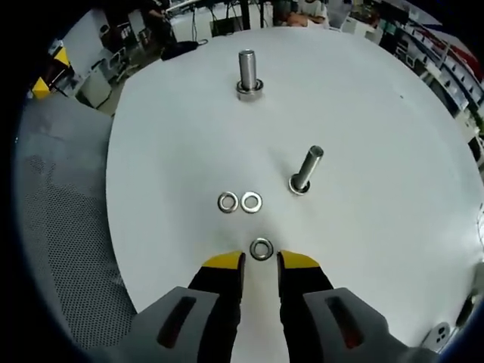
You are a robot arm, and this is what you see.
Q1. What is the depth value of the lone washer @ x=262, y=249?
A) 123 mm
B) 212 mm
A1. A

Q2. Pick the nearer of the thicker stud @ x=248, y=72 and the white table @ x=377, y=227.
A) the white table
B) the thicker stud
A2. A

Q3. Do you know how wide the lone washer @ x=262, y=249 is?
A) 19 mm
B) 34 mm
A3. A

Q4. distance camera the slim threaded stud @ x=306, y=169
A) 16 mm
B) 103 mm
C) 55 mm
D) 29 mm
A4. B

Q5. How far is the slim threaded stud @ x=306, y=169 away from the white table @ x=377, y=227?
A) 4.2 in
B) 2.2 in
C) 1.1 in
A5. A

